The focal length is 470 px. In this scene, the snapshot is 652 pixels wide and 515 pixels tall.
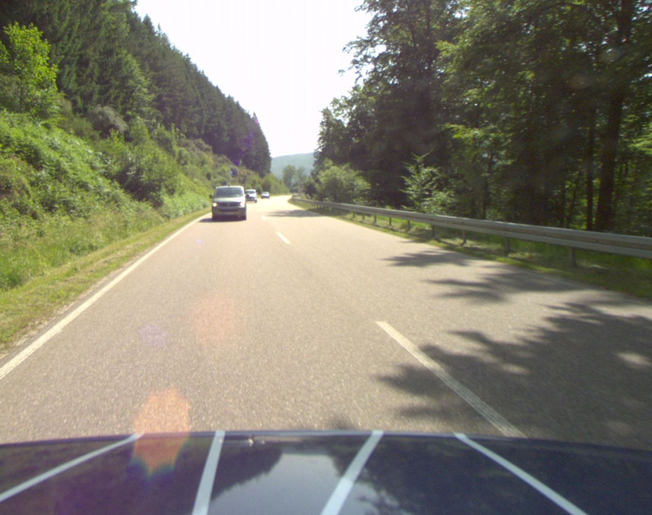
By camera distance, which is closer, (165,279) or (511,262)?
(165,279)

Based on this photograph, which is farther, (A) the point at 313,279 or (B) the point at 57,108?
(B) the point at 57,108

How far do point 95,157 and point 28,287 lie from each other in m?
21.3

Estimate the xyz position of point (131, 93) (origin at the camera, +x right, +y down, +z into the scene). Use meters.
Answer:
(-20.50, -17.18, 44.47)

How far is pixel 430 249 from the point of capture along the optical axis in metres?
13.7

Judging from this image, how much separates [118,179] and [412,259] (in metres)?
21.8

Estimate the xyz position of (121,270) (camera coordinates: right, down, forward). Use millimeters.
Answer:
(-4545, 331, 9711)

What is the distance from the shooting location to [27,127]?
19.8 metres

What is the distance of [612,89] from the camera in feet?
71.6

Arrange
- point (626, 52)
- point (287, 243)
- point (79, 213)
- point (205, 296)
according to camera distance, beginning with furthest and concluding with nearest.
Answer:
point (626, 52), point (79, 213), point (287, 243), point (205, 296)

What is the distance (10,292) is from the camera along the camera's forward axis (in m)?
7.88

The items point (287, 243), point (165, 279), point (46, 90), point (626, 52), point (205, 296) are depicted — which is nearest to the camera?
point (205, 296)

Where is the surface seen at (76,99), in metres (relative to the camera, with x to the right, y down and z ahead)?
(-19.47, -12.21, 32.09)

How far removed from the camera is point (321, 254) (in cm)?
1221

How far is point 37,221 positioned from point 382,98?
45.8m

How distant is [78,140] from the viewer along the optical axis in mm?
26780

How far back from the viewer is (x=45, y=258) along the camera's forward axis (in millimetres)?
10145

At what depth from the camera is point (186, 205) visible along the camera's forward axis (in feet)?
119

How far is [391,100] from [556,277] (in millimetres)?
48362

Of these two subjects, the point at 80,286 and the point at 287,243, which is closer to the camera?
the point at 80,286

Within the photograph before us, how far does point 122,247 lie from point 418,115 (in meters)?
43.4

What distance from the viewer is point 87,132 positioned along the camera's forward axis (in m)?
29.6

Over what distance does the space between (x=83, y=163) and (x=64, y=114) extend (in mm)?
9446
